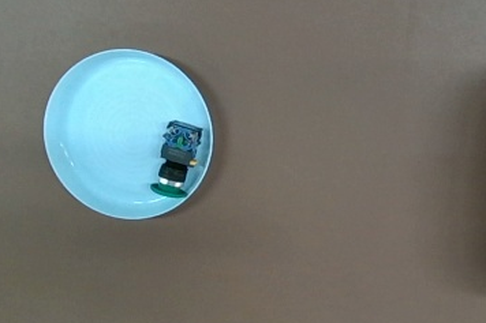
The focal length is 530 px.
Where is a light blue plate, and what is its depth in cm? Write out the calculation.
Pixel: (112, 106)
Edge pixels: (128, 49), (128, 218)
Span in the image = 218 − 49 = 169 px
Physical span ≈ 18.4 cm
Depth = focal length × physical span ÷ span in the image = 530 × 18.4 ÷ 169 = 57.7 cm
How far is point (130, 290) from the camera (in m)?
0.612
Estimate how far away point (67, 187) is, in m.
0.576
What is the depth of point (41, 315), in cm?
62.3
